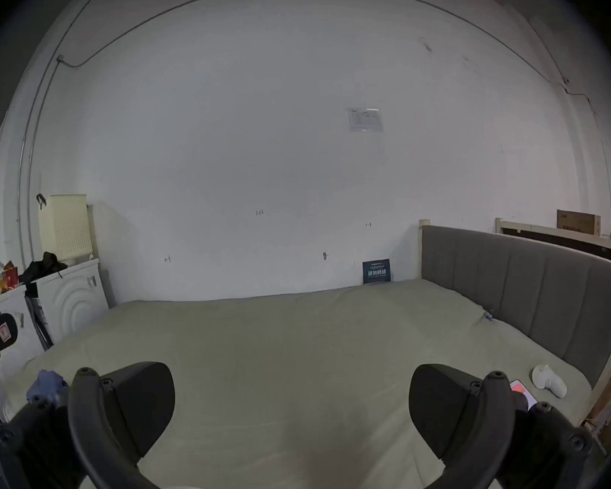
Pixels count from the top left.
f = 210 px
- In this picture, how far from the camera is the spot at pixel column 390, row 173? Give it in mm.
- 1160 millimetres
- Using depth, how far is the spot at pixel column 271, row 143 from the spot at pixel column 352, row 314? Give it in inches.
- 38.3 inches
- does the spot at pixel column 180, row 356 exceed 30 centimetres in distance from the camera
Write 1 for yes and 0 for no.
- 1
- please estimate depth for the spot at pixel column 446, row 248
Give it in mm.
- 884 millimetres
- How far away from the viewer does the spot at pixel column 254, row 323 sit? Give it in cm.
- 81.4 centimetres
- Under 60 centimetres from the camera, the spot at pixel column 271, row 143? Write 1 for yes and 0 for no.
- 0
